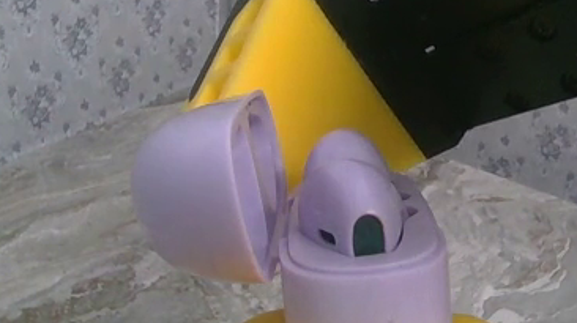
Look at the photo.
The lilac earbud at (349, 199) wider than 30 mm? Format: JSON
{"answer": false}
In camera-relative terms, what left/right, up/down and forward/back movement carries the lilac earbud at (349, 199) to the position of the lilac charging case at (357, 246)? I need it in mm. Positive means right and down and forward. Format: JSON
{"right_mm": 1, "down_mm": 5, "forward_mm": -1}
